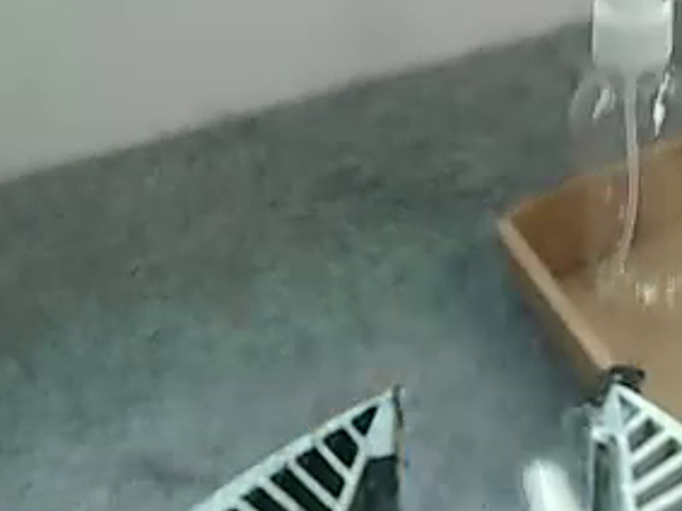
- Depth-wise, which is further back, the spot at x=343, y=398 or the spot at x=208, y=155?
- the spot at x=208, y=155
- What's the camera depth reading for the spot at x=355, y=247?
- roughly 435 millimeters
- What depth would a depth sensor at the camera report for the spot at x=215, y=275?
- roughly 444 millimeters
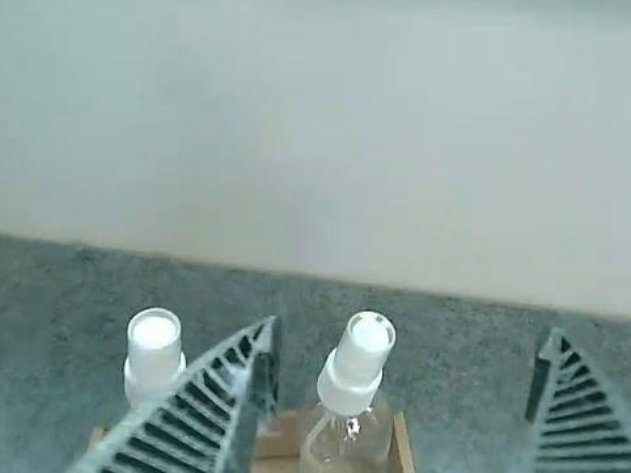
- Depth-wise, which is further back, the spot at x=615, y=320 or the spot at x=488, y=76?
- the spot at x=615, y=320
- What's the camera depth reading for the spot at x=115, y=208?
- roughly 415 millimeters
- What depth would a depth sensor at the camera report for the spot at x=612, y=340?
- roughly 381 millimeters
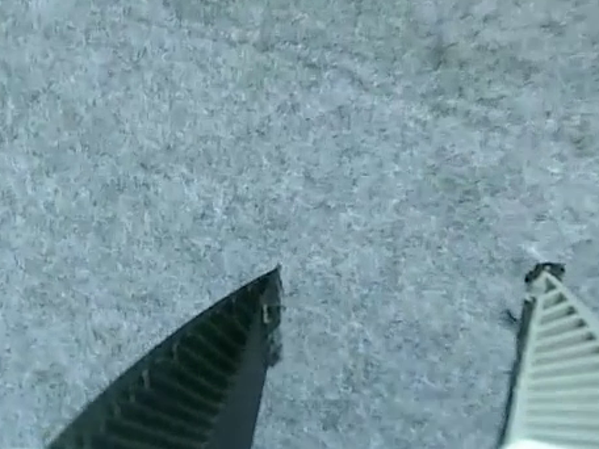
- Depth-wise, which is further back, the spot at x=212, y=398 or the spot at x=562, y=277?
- the spot at x=562, y=277
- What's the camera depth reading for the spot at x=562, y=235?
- roughly 154 millimeters
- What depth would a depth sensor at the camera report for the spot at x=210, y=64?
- roughly 187 millimeters
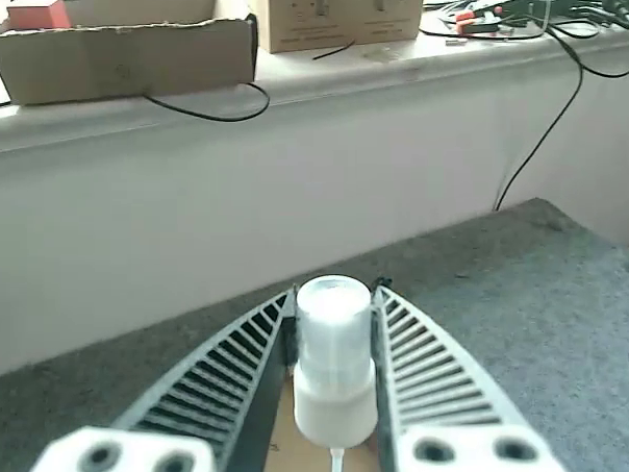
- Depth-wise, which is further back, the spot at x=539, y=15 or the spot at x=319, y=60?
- the spot at x=539, y=15
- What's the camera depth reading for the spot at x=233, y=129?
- roughly 466 millimeters
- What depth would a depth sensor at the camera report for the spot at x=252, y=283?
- roughly 577 millimeters
